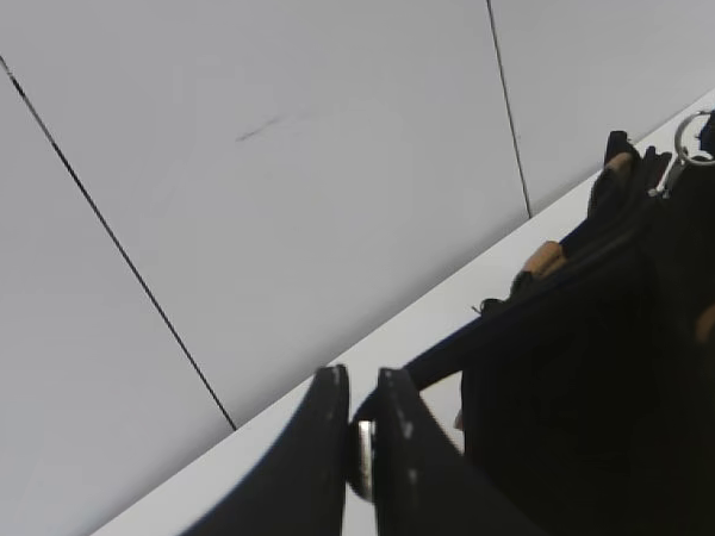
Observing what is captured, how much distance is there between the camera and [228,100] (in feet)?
1.248

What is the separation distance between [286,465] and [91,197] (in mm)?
318

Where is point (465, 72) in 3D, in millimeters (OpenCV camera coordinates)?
(88, -160, 478)

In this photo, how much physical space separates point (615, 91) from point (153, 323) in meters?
0.487

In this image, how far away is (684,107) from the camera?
66.1 cm

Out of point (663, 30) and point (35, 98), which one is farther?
point (663, 30)

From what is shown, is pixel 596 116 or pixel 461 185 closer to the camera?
pixel 461 185

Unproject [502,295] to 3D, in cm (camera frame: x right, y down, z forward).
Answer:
(12.3, 2.4, 50.0)

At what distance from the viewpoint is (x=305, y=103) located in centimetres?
41.0

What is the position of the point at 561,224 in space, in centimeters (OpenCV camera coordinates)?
(19.4, -4.1, 56.0)

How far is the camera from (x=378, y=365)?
1.570ft

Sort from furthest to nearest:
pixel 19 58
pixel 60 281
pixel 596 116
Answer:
pixel 596 116 → pixel 60 281 → pixel 19 58

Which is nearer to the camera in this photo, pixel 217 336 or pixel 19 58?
pixel 19 58

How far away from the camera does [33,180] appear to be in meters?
0.334

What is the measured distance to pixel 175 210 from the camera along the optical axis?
0.385 meters

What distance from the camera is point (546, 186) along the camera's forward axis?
580 millimetres

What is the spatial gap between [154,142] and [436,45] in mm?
229

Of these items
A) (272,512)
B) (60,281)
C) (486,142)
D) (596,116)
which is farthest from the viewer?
(596,116)

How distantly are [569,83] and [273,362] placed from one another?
0.370 m

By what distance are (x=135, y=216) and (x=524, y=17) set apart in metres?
0.354

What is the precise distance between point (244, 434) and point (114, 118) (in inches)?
9.79

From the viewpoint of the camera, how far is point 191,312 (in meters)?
0.415

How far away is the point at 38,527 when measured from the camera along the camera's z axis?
1.336 ft
